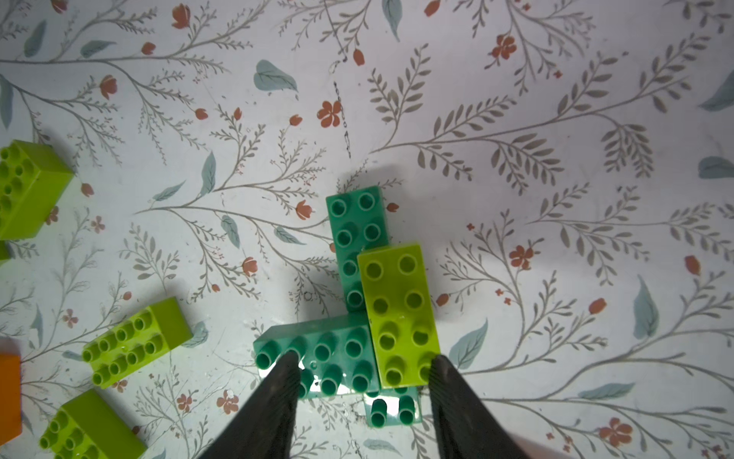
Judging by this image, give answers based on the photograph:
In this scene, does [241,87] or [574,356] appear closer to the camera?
[574,356]

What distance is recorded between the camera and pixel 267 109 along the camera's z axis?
17.3cm

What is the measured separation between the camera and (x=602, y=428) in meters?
0.148

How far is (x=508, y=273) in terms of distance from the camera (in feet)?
0.503

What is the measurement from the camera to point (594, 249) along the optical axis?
0.146 m

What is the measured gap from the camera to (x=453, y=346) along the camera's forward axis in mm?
159

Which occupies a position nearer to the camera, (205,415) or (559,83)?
(559,83)

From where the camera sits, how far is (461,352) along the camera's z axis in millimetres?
159

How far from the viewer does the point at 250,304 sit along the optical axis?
180 millimetres

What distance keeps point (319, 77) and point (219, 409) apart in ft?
0.755

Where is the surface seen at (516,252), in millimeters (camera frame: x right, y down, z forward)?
(90, 15, 152)

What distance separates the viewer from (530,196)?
15.0cm

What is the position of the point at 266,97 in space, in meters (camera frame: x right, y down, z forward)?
(-0.066, -0.080, 0.173)

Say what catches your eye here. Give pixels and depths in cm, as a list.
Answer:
- joined bricks (397, 314): 12.3 cm

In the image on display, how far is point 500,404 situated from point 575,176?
0.133 meters

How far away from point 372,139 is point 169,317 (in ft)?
0.592

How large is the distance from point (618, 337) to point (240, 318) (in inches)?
9.26

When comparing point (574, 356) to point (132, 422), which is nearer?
point (574, 356)
